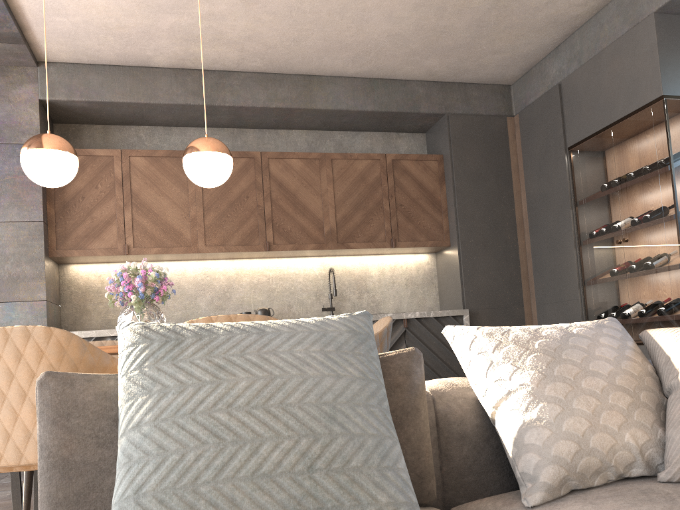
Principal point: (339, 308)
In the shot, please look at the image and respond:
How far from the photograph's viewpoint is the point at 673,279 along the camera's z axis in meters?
3.85

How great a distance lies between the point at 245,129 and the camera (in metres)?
5.37

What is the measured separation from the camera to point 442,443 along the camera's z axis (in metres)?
1.38

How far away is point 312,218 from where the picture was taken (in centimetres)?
510

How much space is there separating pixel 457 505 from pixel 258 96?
4312 millimetres

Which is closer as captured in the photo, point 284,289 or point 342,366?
point 342,366

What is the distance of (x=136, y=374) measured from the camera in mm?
1047

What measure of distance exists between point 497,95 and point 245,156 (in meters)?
2.44

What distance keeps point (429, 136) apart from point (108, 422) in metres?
5.18

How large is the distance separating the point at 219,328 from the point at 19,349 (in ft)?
3.29

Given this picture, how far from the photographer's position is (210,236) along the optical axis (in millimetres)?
4874

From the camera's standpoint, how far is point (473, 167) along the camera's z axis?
17.6ft

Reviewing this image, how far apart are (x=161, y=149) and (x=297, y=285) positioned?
5.58ft

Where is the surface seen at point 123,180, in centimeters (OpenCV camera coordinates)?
(-175, -104, 473)

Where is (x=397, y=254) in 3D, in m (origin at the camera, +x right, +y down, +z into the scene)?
(0.55, -0.53, 5.63)

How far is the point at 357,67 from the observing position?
4.98 m

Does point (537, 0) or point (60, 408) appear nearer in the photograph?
point (60, 408)

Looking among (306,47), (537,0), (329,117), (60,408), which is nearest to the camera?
(60,408)

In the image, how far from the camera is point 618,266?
432 cm

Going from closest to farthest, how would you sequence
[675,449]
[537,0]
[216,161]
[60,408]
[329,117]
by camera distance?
[60,408]
[675,449]
[216,161]
[537,0]
[329,117]

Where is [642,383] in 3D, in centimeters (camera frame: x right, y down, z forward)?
(68, 17, 131)

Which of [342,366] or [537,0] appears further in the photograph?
[537,0]

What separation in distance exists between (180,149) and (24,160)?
276 centimetres
